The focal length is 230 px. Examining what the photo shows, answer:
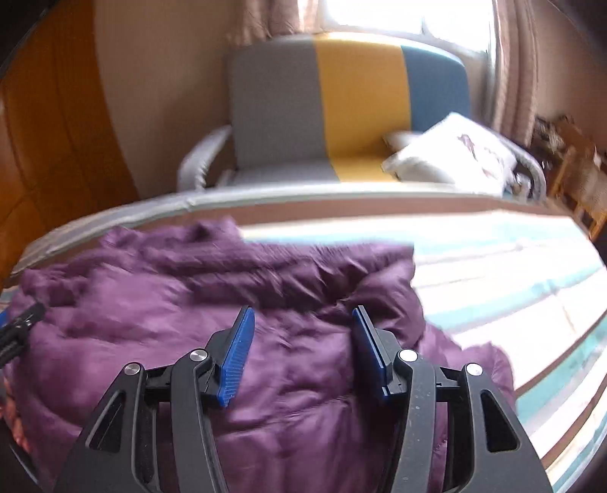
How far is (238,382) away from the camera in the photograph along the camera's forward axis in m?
0.081

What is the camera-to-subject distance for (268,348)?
11.5cm

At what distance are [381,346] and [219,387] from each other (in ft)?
0.200

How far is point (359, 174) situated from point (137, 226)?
66.9 cm

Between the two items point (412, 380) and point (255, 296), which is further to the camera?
point (255, 296)

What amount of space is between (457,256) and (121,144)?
1.823 meters

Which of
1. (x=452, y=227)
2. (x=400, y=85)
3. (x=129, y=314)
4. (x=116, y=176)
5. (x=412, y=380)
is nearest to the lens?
(x=412, y=380)

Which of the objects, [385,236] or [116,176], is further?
[116,176]

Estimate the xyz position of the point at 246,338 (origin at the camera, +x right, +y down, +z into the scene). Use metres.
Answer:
(-0.025, 0.039, 0.099)

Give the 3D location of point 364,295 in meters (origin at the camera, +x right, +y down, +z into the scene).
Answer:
(0.035, 0.025, 0.127)

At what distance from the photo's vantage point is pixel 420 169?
51.8 cm

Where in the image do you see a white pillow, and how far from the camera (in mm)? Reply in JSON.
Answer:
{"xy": [455, 156], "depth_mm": 498}

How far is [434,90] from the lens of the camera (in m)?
0.725

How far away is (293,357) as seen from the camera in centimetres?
11.0

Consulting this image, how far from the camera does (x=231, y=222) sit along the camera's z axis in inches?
8.37

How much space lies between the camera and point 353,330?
0.382 feet

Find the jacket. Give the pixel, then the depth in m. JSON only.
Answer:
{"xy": [386, 297], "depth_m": 0.121}

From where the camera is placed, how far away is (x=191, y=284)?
14.4 centimetres

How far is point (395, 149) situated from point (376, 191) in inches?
23.78
